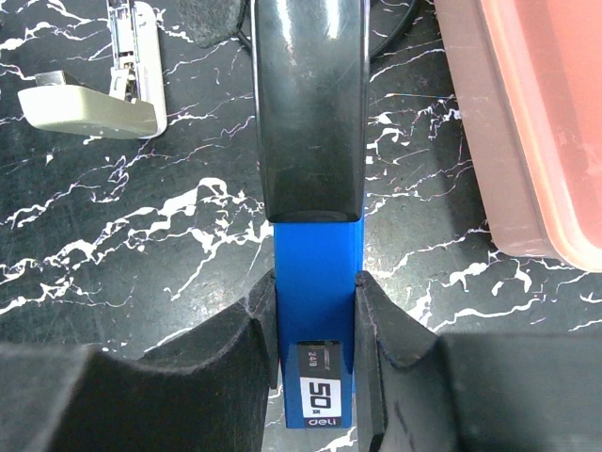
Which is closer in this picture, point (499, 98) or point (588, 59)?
point (588, 59)

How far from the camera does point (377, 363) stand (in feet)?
0.205

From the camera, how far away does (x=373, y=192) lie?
293 mm

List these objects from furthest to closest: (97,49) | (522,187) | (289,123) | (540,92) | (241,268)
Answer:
(97,49), (241,268), (522,187), (540,92), (289,123)

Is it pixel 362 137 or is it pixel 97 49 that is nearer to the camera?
pixel 362 137

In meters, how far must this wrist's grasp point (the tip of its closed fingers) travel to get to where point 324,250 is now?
0.036

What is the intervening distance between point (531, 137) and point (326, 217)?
0.124m

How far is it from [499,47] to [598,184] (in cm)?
8.2

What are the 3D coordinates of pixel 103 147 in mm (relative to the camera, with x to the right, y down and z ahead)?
(-144, -58, 314)

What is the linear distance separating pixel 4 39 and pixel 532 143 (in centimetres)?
38.2

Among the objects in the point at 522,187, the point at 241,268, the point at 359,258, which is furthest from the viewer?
the point at 241,268

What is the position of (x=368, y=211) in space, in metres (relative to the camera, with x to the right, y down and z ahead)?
(0.049, -0.010, 0.291)

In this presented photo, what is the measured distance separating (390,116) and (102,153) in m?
0.215

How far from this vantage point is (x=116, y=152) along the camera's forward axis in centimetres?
31.3

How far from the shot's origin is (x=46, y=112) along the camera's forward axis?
0.198 m

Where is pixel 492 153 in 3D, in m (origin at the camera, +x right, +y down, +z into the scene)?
(0.115, -0.043, 0.235)

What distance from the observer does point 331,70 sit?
3.70 inches

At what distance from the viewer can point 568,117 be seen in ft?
0.510

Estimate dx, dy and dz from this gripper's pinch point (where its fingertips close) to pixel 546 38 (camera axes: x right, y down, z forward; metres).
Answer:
(0.096, -0.098, 0.012)

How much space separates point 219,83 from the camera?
0.315 m

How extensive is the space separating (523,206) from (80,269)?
0.959ft

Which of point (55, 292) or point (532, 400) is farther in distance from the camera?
point (55, 292)

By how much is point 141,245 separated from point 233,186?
0.253 ft

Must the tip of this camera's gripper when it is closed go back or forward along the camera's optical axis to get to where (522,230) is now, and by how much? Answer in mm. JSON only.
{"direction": "forward", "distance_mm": 68}

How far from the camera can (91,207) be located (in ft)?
1.011

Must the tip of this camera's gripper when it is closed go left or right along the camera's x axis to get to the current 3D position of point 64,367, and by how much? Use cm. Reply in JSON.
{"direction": "left", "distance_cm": 2.6}

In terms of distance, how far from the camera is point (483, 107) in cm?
23.3
